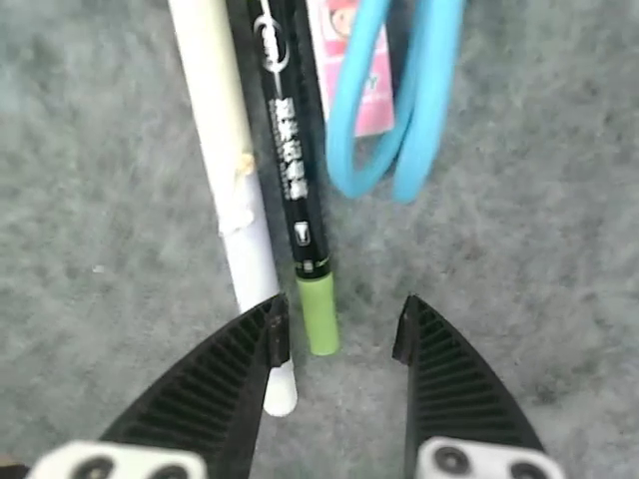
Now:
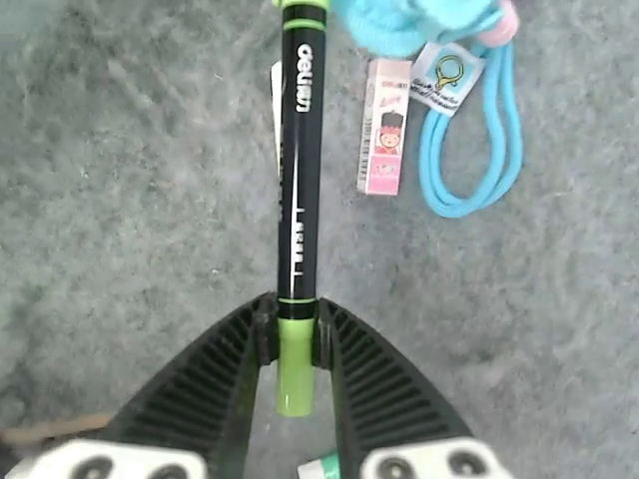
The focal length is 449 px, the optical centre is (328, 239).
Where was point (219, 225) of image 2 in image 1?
[92, 192]
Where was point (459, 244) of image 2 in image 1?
[521, 219]
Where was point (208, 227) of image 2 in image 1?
[74, 193]
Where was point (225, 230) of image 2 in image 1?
[103, 200]
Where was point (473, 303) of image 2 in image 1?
[537, 315]
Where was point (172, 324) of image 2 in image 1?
[45, 345]
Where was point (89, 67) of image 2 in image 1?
out of view
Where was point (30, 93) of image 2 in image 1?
out of view
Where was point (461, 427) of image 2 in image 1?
on the gripper
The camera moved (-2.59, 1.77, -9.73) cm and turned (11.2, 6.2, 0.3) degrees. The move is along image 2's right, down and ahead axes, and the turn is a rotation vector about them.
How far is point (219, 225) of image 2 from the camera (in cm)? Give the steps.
Match in image 1: (92, 192)
Lens distortion: small
With the camera's turn undone = (92, 192) rotated by (-11.2, -6.2, -0.3) degrees = (26, 281)
Shift in x = 26 - 219 = -193 px
Pixels from centre = 26 - 328 = -302 px
Depth = (focal length * move right - pixels from centre * move ahead) / shift = (449 * (-2.59) - (-302) * (-9.73)) / (-193) = (-1162.91 - 2938.46) / (-193) = -4101.37 / (-193) = 21.3 cm
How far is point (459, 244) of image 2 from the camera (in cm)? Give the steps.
Match in image 1: (521, 219)
Lens distortion: small
With the camera's turn undone = (521, 219) rotated by (-11.2, -6.2, -0.3) degrees = (467, 306)
Shift in y = 306 - 244 = 62 px
Pixels from centre = 306 - 239 = 67 px
Depth = (focal length * move down - pixels from centre * move ahead) / shift = (449 * 1.77 - 67 * (-9.73)) / 62 = (794.73 - (-651.91)) / 62 = 1446.64 / 62 = 23.3 cm
